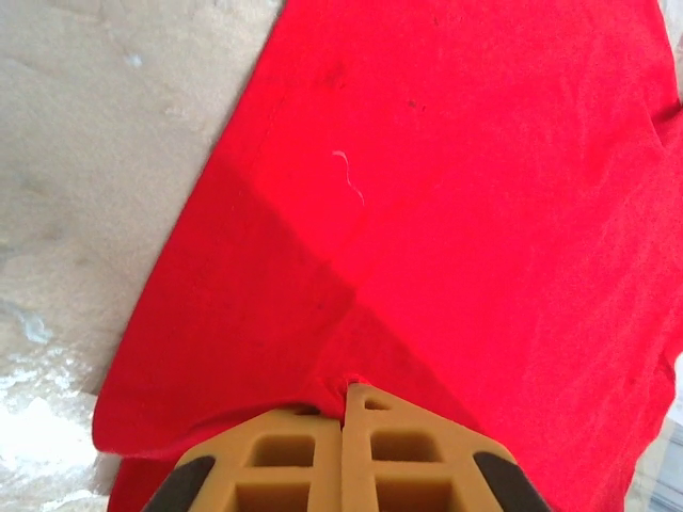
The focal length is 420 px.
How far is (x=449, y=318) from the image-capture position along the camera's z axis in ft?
0.74

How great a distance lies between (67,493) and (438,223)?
0.588ft

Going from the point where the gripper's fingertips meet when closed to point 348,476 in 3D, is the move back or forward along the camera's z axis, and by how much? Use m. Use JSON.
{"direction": "back", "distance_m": 0.035}

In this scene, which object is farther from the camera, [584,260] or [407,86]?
[584,260]

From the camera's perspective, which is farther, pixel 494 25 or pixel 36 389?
pixel 494 25

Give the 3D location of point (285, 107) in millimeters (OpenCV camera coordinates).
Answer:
(-18, -52, 147)

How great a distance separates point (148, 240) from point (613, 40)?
13.04 inches

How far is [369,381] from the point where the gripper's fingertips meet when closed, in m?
0.11

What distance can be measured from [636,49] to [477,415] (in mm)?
293

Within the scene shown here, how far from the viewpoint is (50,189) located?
4.22 inches

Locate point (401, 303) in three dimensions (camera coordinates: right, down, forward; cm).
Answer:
(3.1, 2.4, 20.1)

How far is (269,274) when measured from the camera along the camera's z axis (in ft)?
0.50

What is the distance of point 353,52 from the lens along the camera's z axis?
16.1 centimetres

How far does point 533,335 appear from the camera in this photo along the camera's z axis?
0.28 metres

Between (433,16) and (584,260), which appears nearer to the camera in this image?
(433,16)

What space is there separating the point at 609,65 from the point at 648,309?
0.23m

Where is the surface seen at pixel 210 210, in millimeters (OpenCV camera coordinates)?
(-41, -14, 136)

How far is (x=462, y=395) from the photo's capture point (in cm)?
24.1

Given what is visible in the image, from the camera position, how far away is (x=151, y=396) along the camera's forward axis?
0.13m

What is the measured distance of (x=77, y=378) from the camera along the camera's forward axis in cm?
11.9

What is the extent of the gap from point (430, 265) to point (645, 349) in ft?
1.03

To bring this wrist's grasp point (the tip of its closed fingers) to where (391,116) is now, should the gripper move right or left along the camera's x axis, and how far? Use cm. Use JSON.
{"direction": "right", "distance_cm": 2.2}

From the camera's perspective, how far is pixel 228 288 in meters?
0.14

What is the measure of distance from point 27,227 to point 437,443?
110 mm

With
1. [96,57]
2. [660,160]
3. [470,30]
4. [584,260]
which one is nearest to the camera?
[96,57]

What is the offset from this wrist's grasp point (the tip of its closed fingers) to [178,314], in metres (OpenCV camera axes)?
(-0.052, -0.015, 0.040)

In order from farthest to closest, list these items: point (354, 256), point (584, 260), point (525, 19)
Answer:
1. point (584, 260)
2. point (525, 19)
3. point (354, 256)
